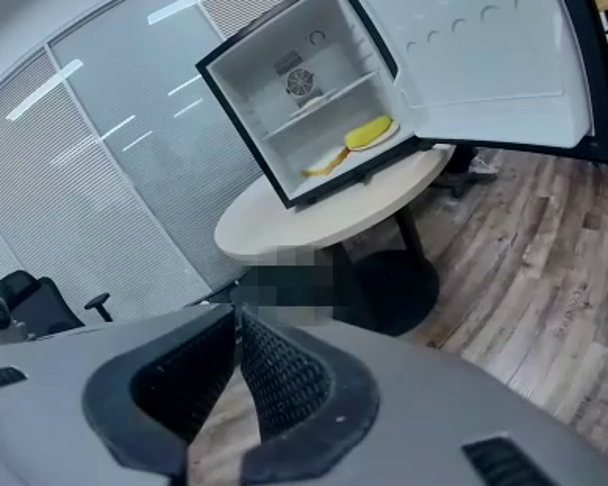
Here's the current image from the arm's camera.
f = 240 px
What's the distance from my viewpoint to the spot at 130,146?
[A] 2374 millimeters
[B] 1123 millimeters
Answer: B
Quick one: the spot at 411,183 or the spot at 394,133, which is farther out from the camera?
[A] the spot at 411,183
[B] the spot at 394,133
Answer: B
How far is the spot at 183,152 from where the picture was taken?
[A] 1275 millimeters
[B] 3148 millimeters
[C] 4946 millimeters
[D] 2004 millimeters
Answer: A
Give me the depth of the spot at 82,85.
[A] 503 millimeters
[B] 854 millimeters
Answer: B
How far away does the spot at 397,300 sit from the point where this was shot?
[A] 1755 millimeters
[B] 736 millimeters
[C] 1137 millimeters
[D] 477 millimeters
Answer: C
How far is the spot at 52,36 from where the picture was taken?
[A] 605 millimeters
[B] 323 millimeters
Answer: A
